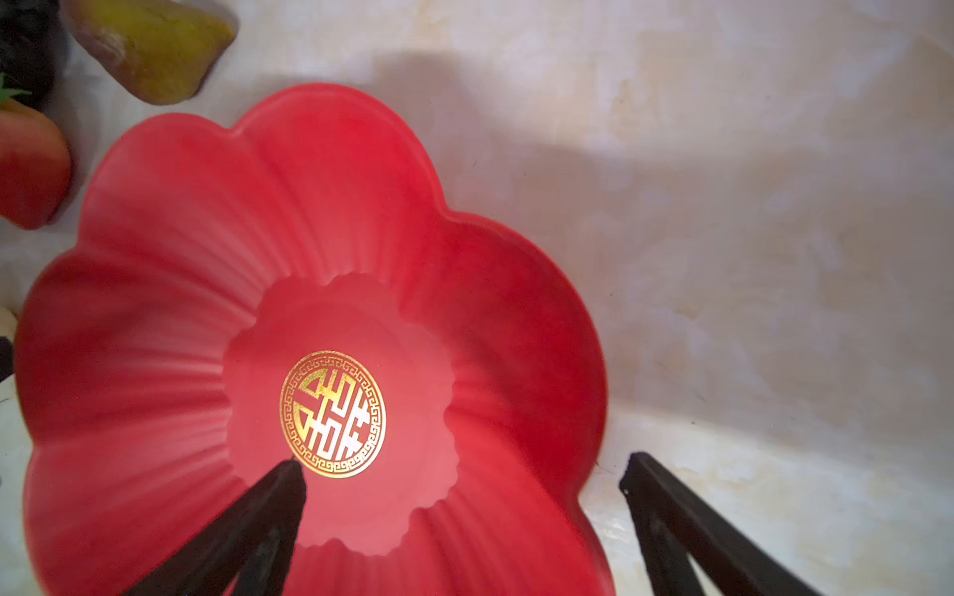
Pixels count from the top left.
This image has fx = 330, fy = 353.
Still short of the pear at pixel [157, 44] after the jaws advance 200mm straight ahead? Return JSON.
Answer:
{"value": false}
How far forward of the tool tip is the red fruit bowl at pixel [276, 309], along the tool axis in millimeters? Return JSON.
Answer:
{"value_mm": 90}
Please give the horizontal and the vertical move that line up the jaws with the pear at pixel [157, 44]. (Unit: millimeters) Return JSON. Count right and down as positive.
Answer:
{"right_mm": -154, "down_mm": -114}
